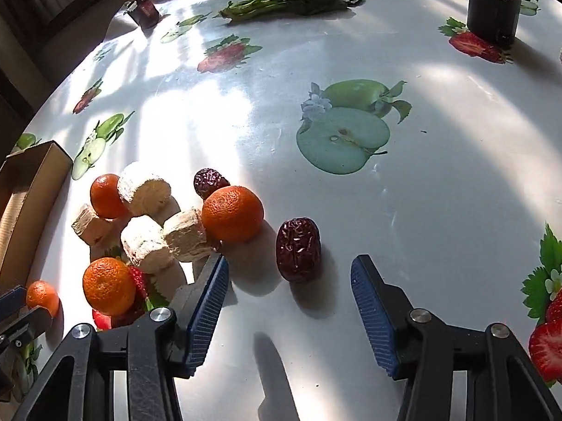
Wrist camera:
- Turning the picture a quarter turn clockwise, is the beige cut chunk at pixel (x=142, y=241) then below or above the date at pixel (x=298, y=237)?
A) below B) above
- B) above
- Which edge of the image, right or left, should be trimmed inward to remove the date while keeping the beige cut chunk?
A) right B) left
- A) right
